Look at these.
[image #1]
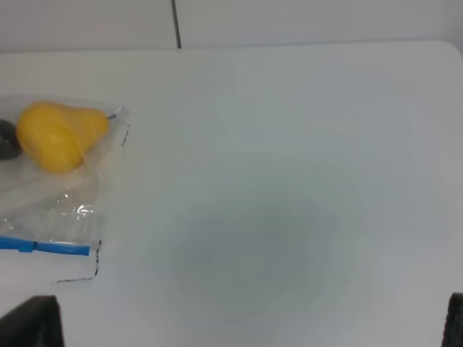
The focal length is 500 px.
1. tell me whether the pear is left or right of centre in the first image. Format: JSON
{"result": "left"}
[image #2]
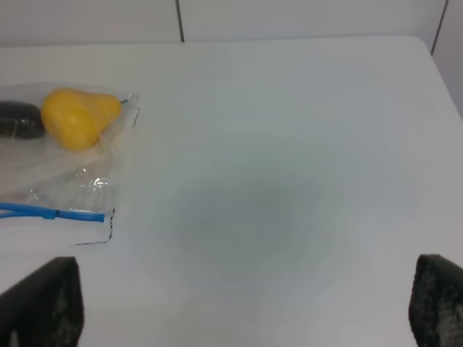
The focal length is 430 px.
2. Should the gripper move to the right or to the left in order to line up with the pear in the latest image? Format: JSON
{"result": "left"}
